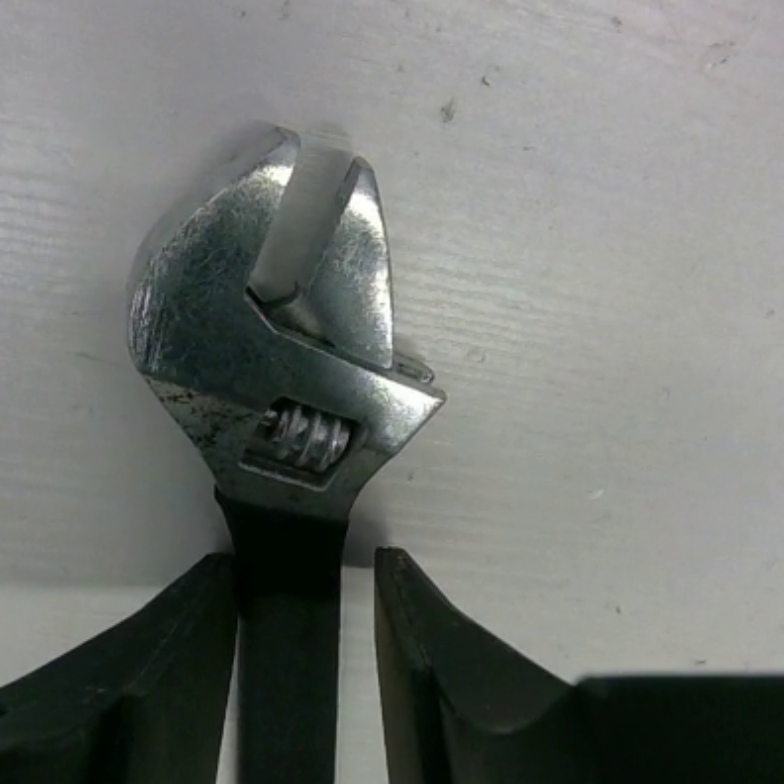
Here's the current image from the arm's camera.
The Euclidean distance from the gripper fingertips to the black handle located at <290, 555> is twenty-one millimetres.
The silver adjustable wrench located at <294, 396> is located forty-seven millimetres from the end effector's fingertips.
